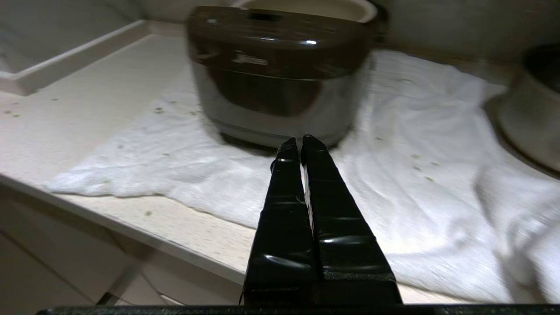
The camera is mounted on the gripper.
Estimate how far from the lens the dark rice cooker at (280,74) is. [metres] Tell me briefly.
Looks like 0.321 m.
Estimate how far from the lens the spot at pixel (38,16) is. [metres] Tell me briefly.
Looks like 0.618 m.
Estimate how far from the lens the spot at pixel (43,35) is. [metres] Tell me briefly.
Looks like 0.635 m.
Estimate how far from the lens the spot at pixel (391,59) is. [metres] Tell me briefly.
Looks like 0.618 m.
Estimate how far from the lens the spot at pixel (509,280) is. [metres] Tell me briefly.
Looks like 0.289 m.
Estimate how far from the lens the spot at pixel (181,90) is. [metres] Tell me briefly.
Looks like 0.611 m.
